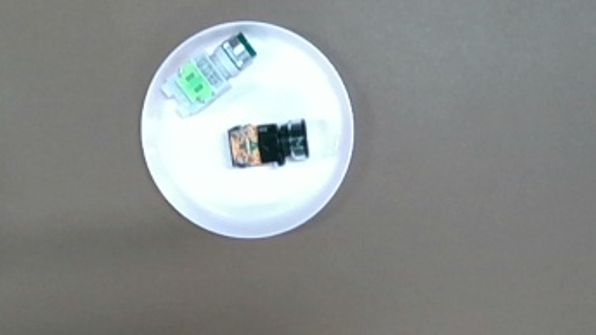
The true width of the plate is 18.5 cm.
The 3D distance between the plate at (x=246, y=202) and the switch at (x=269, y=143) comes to 6.2 cm.
